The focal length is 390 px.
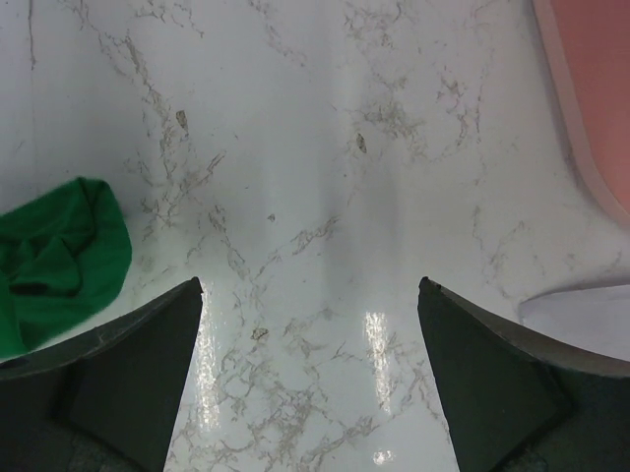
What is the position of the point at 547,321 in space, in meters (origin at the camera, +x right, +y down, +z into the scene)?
(0.155, 0.056, 0.252)

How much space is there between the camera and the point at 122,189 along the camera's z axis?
10.86 inches

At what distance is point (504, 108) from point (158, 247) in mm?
259

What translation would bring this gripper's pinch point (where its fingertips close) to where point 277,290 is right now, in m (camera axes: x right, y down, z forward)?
(-0.023, 0.017, 0.121)

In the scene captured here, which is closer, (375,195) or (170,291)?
(170,291)

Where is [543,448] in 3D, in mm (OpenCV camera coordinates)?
(42, 39, 70)

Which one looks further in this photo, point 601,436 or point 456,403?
point 456,403

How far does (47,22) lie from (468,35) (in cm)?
30.2

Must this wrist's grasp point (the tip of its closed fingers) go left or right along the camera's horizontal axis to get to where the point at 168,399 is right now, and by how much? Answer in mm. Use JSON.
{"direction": "left", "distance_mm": 42}

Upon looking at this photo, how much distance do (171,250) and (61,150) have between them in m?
0.110

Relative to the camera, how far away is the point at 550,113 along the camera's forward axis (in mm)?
258

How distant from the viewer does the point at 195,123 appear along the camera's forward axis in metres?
0.273

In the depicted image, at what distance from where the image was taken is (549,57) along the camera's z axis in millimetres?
244

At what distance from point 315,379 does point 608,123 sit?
245 mm

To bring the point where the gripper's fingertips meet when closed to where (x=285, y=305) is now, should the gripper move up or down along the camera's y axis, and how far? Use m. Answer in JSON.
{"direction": "down", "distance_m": 0.027}

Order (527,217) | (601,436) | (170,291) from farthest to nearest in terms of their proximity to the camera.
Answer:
(527,217), (170,291), (601,436)

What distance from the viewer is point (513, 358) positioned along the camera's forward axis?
0.259ft

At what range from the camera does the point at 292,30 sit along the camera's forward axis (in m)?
0.268

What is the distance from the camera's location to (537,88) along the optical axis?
25.9 cm

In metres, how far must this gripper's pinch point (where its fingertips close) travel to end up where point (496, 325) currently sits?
0.071

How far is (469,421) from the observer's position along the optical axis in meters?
0.102

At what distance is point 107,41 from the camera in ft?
0.906

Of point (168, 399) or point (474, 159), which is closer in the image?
point (168, 399)

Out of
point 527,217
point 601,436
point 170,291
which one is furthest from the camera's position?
point 527,217

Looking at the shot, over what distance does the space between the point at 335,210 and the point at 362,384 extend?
122 millimetres

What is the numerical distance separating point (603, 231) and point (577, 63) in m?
0.111

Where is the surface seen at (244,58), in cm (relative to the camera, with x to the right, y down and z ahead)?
(-4.8, -12.6, 27.0)
